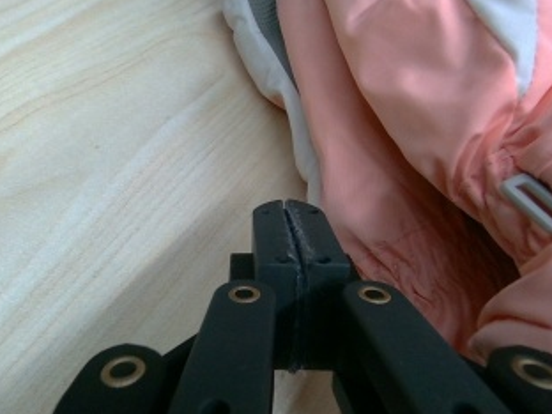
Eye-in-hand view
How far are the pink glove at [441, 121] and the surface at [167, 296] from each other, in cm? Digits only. 9.7
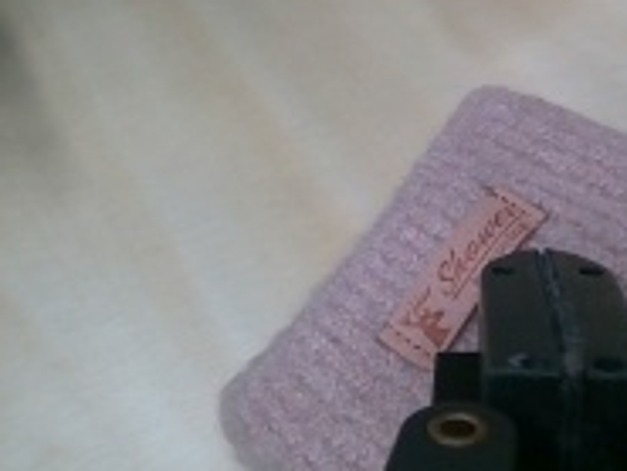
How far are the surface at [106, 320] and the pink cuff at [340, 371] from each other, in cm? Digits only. 4.8
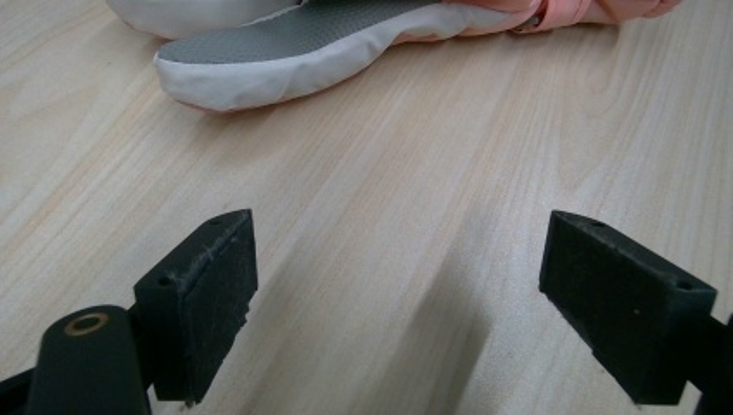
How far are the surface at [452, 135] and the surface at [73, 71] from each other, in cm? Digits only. 14.1
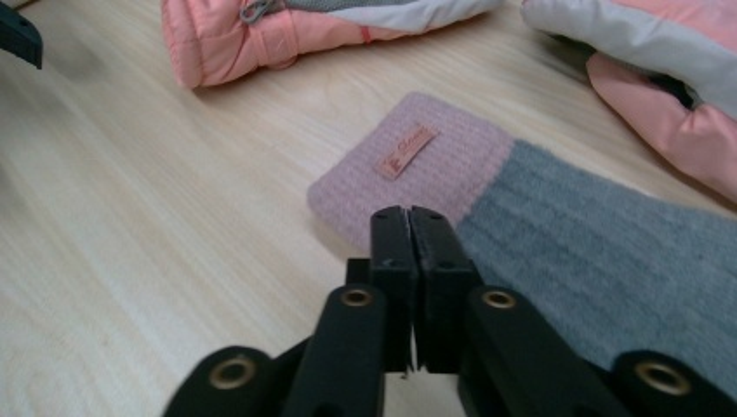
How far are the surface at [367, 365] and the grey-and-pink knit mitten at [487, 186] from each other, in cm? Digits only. 11.0
